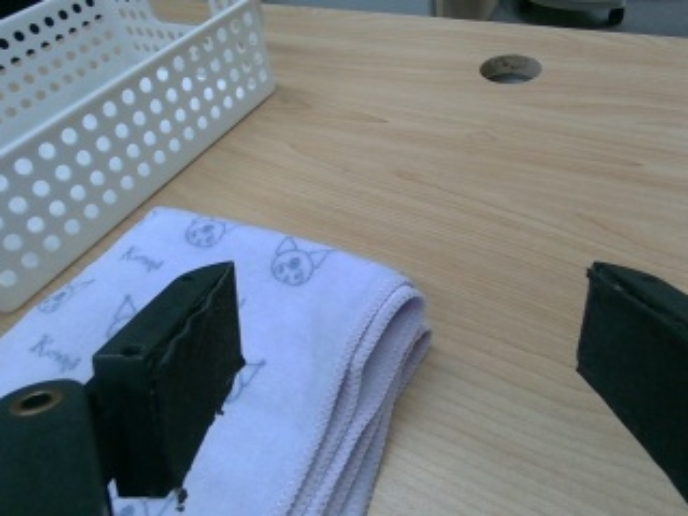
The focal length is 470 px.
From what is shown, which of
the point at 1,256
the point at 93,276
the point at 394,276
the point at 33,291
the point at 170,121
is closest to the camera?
the point at 394,276

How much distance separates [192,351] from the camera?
0.077 metres

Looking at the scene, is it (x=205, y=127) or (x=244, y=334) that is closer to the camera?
(x=244, y=334)

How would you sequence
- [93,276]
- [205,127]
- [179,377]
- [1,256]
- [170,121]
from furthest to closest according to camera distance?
[205,127] → [170,121] → [1,256] → [93,276] → [179,377]

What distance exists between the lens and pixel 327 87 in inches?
15.95

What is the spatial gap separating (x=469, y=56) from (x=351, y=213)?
0.694 ft

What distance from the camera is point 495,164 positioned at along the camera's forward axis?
29.9 cm

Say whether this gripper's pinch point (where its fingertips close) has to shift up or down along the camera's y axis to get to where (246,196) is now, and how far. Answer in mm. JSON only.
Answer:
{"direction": "up", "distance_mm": 48}

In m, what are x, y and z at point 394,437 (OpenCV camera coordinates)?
(0.021, 0.075, 0.194)

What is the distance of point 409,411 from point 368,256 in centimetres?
9.4

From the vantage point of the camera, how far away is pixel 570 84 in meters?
0.348

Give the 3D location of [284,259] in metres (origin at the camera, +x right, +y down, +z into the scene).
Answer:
(-0.027, 0.001, 0.221)

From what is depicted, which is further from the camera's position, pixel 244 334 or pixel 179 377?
pixel 244 334

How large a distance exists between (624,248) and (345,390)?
168 mm

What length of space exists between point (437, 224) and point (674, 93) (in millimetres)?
212

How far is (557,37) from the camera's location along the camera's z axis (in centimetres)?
40.1

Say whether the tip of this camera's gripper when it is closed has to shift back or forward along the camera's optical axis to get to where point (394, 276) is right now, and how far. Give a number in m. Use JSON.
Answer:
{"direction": "forward", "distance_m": 0.085}

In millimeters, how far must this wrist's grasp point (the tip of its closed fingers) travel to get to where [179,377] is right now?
57

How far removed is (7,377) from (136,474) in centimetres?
18.1

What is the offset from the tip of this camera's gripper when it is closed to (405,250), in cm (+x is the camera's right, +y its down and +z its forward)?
(2.0, -1.1, 15.2)

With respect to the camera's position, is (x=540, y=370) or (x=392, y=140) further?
(x=392, y=140)

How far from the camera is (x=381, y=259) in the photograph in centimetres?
26.2

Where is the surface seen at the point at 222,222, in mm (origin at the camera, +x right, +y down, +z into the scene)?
(-61, -18, 241)

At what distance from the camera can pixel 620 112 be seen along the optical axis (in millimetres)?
314

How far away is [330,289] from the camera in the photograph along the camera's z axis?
8.03 inches

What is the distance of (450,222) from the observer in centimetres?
27.2

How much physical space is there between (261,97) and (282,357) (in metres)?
0.271
